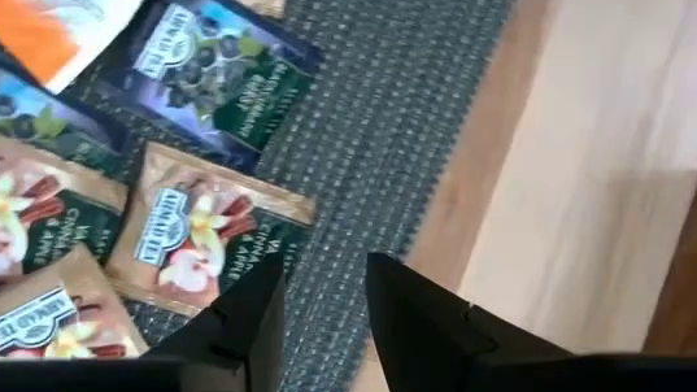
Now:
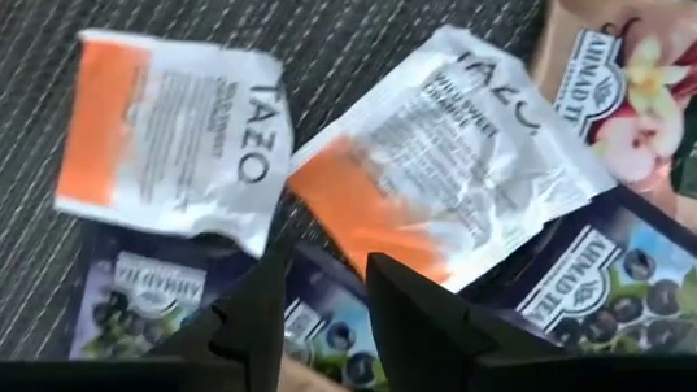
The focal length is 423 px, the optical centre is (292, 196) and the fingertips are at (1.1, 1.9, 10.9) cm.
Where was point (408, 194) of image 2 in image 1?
out of view
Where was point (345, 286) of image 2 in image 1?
[5, 66]
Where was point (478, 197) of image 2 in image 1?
out of view
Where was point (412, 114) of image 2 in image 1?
out of view
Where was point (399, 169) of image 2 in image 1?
out of view
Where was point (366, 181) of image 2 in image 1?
out of view
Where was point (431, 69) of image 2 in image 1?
out of view
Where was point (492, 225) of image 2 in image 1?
[107, 6]
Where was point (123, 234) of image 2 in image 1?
out of view
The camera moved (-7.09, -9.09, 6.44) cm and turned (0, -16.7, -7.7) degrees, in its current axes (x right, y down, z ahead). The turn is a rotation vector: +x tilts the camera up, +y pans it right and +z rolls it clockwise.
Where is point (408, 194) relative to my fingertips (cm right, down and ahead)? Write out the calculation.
Match in image 1: out of view, so can't triangulate
Depth by eye ~ 13.0 cm
Right of the camera = (x - centre x) * depth / focal length = (408 - 292) * 13.0 / 423 = 3.6 cm
Down from the camera = (y - centre y) * depth / focal length = (194 - 196) * 13.0 / 423 = -0.1 cm
Offset = (right, down, depth) - fingertips = (3.6, -0.1, 13.0) - (1.1, 1.9, 10.9) = (2.5, -2.0, 2.1) cm
Is that point where the fingertips would close? no
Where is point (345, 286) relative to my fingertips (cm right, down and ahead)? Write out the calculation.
Match in image 1: (5, 66)
Lens distortion: small
With the camera's turn undone = (5, 66) rotated by (0, 16.7, 7.7) degrees = (175, 58)
Shift in y = 58 - 286 = -228 px
Pixels from centre = 58 - 196 = -138 px
Depth = (focal length * move down - pixels from centre * move ahead) / shift = (423 * (-9.09) - (-138) * 6.44) / (-228) = (-3845.07 - (-888.72)) / (-228) = -2956.35 / (-228) = 13.0 cm
Right of the camera = (x - centre x) * depth / focal length = (345 - 292) * 13.0 / 423 = 1.6 cm
Down from the camera = (y - centre y) * depth / focal length = (286 - 196) * 13.0 / 423 = 2.8 cm
Offset = (right, down, depth) - fingertips = (1.6, 2.8, 13.0) - (1.1, 1.9, 10.9) = (0.5, 0.9, 2.1) cm
Is that point where the fingertips would close? no
